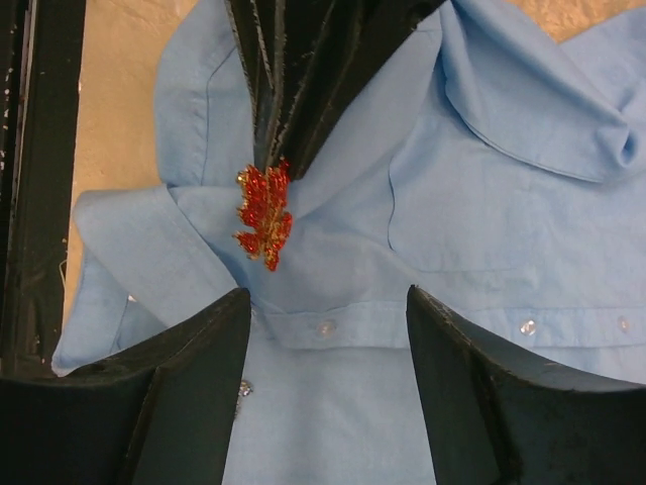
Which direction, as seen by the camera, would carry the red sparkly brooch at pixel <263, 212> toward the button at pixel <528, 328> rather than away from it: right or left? right
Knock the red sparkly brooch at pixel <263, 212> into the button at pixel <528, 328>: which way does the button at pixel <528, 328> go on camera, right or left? right
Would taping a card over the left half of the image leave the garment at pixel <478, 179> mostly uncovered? yes
